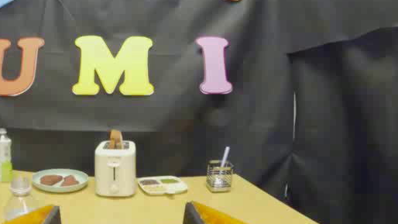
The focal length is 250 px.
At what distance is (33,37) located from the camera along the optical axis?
866 mm

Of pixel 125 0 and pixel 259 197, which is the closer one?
pixel 259 197

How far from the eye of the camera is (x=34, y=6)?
0.86 meters

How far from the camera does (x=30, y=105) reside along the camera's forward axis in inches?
33.49

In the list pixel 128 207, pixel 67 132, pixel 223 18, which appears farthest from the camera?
pixel 223 18

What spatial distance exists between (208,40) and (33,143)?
945 millimetres

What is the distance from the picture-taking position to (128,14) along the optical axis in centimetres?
101.5

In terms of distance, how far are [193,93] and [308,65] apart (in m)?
0.61

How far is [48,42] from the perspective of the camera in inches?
35.18

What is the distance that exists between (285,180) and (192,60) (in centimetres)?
85.4

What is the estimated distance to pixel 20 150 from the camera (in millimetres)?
825

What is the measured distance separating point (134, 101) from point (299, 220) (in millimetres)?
804

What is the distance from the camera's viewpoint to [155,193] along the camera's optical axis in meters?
0.73

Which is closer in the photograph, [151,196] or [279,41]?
[151,196]

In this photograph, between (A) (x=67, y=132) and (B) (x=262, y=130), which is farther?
(B) (x=262, y=130)

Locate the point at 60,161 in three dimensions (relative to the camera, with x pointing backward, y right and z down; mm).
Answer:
(-890, -552, 242)

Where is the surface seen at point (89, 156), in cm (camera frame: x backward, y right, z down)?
(-93.3, -43.7, 21.2)

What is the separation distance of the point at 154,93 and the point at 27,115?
0.55 meters

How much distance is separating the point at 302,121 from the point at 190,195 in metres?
0.74

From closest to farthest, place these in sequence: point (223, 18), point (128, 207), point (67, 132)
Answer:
point (128, 207) < point (67, 132) < point (223, 18)

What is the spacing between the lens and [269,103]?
1219 mm

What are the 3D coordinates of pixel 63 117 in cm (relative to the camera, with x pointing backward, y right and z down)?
(-90.1, -54.3, 2.8)

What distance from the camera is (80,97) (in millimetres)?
933
